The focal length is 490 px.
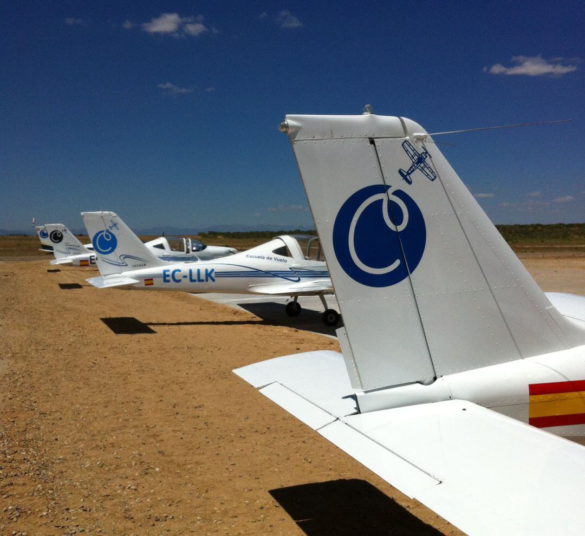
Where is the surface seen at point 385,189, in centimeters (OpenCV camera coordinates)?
(61, -51, 319)

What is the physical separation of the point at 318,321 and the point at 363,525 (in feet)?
31.4

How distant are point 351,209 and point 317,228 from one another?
0.27 meters

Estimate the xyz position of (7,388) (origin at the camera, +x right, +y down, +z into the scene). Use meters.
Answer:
(-4.11, 1.74, 7.02)

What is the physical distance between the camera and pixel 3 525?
3.71 metres

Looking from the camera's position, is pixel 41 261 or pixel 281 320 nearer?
pixel 281 320

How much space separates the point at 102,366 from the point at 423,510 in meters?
6.17

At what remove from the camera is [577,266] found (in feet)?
93.4

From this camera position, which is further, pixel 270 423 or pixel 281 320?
pixel 281 320

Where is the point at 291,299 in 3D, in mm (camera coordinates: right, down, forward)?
(-48, 1101, 17219)

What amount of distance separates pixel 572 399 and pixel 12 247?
7262 cm

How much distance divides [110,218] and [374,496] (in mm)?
11944

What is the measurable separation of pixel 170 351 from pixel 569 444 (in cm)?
812

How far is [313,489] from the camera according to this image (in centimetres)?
435

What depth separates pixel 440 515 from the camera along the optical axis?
196 cm

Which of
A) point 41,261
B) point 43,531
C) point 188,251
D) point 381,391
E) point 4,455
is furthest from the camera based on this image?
point 41,261

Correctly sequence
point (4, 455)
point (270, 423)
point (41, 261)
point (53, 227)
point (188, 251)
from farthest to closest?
point (41, 261)
point (53, 227)
point (188, 251)
point (270, 423)
point (4, 455)

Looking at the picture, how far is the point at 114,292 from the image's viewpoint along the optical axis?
18.6 meters

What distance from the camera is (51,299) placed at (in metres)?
16.5

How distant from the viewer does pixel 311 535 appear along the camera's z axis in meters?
3.66

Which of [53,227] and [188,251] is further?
[53,227]

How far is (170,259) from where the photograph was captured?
20.0 metres

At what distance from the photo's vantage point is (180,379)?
7.68 meters
